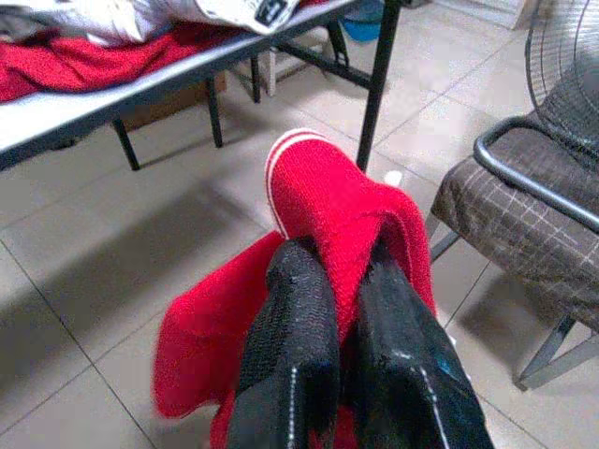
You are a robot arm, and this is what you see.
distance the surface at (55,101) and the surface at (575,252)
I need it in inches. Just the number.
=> 28.8
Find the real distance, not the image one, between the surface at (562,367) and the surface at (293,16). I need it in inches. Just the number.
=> 31.5
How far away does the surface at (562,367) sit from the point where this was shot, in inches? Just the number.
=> 29.2
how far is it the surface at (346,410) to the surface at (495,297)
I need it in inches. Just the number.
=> 41.5
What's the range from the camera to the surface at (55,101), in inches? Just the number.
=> 12.1
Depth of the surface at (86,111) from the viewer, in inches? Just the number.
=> 12.0
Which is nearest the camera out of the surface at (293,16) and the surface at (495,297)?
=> surface at (293,16)
